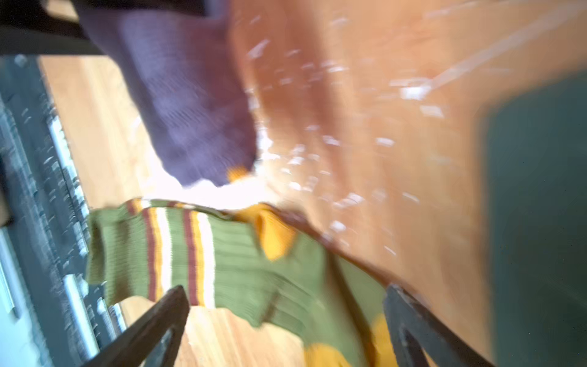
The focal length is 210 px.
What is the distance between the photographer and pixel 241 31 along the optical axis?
0.623 ft

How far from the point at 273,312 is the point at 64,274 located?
255mm

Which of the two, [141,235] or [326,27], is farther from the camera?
[141,235]

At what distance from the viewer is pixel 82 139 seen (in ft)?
0.732

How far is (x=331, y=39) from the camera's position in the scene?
0.589 ft

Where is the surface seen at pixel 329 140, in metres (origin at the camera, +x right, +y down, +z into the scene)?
(0.038, -0.031, 0.186)

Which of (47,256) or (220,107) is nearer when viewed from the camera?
(220,107)

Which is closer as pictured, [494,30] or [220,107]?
[220,107]

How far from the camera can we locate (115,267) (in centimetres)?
20.2

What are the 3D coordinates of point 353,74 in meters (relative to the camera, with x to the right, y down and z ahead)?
(0.058, -0.084, 0.179)

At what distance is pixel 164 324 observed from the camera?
0.077m

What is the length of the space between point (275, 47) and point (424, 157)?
159 millimetres

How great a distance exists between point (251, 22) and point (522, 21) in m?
0.218

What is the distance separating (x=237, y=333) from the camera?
21.1 cm

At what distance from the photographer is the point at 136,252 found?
207 mm

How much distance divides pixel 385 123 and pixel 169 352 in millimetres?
196

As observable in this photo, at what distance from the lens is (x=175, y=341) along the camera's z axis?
84 millimetres
